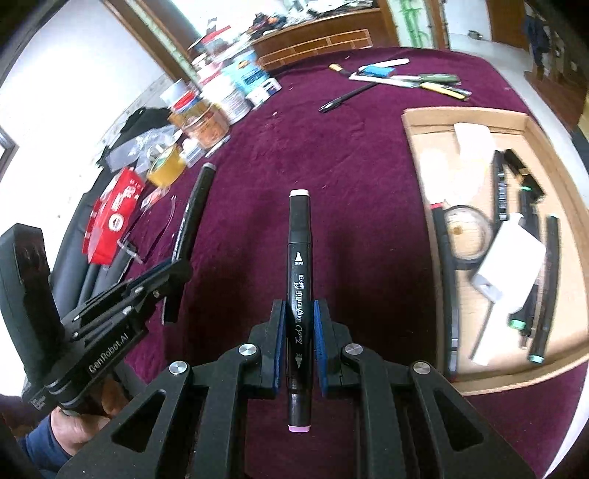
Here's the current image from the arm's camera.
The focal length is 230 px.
The 3D distance between the tray located at (460, 114) and the red packet located at (114, 214) comes to 113.4 cm.
Along the camera's viewing axis, the tape roll located at (466, 236) is 17.0 cm out.
The segment joining pixel (405, 340) and the tape roll located at (466, 236) has a length of 11.2 cm.
